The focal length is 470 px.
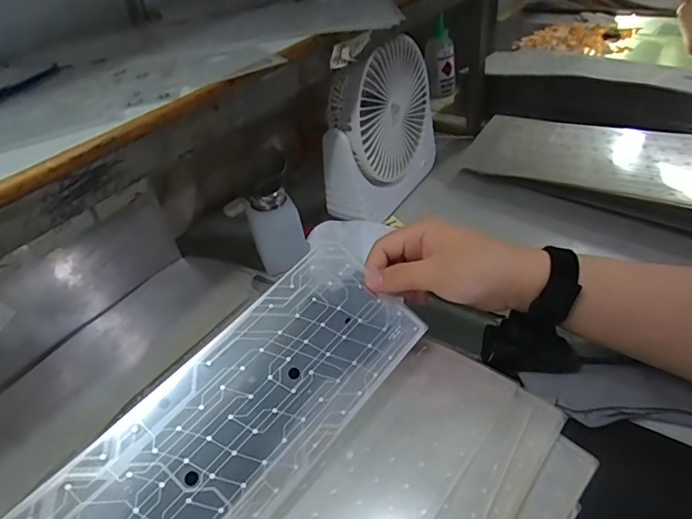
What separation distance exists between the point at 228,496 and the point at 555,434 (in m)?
0.237

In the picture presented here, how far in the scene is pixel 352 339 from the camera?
0.367 metres

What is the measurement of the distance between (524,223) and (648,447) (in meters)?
0.289

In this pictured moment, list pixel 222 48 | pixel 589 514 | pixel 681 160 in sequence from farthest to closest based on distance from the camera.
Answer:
pixel 681 160 > pixel 222 48 > pixel 589 514

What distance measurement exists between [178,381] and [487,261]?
9.48 inches

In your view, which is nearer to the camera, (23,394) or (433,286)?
(433,286)

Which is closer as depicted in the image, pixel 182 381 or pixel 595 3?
pixel 182 381

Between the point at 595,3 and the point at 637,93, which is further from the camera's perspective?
the point at 595,3

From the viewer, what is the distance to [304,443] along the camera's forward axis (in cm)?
32.5

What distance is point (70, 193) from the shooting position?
0.869 ft

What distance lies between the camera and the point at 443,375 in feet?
1.273

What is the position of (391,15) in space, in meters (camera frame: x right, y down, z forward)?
(0.038, -0.204, 0.391)

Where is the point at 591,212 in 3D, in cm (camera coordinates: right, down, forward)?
(30.1, -5.8, 57.5)

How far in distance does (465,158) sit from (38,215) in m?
0.544

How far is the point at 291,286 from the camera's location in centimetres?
37.0

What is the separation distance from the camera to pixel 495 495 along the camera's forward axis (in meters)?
0.313

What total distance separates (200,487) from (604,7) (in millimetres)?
1693

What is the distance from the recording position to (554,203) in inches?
23.59

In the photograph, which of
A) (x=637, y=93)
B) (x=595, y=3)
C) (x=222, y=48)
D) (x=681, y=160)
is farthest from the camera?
(x=595, y=3)

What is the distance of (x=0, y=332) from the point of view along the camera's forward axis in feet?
1.333

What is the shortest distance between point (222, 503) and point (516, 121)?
0.604 m

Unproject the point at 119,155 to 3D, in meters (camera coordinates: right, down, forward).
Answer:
(-0.134, -0.062, 0.279)

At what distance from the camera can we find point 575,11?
1459 mm
